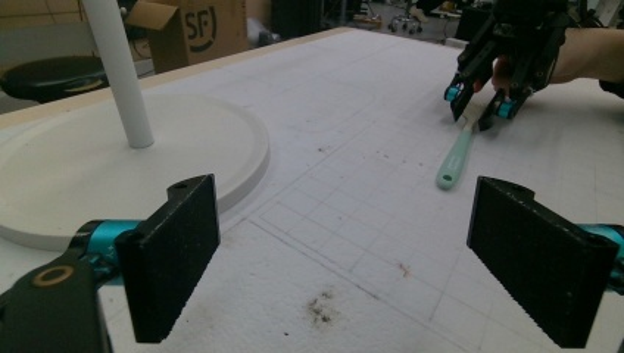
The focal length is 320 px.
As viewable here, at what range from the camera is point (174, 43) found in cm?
159.8

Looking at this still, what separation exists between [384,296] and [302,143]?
0.547ft

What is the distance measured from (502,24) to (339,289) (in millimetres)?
327

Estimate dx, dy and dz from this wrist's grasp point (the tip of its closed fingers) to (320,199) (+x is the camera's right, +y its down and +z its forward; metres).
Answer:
(-0.004, 0.009, 0.121)

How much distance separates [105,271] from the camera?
0.221 feet

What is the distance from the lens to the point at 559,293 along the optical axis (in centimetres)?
6.8

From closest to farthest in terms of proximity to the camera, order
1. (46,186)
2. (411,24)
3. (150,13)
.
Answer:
(46,186) < (150,13) < (411,24)

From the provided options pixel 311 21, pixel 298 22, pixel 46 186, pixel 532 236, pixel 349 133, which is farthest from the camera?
pixel 298 22

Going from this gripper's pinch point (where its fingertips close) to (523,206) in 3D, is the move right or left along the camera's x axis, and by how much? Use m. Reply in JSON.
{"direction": "right", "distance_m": 0.043}

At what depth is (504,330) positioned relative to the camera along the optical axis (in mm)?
159

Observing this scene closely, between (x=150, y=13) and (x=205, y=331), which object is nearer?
(x=205, y=331)

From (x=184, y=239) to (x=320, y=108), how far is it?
0.31 meters

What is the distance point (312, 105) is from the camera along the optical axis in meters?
0.37

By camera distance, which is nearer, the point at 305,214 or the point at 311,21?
the point at 305,214

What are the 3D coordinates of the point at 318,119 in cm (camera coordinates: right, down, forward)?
(0.7, -6.1, 34.2)

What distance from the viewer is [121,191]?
213mm

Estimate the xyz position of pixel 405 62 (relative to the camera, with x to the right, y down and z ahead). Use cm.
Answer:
(15.9, -19.5, 54.4)

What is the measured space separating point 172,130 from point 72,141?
7.8 cm

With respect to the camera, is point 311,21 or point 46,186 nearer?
point 46,186

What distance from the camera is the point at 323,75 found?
1.518ft

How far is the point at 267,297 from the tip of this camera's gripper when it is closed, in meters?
0.08

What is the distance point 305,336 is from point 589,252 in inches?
4.85

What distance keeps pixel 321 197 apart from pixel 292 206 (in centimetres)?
2.4

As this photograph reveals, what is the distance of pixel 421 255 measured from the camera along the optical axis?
0.20 m

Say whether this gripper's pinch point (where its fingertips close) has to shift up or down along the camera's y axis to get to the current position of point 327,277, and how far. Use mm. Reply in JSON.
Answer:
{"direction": "down", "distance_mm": 49}

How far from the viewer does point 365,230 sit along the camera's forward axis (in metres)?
0.21

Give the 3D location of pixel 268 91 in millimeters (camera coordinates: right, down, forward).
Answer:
(-54, -106, 399)
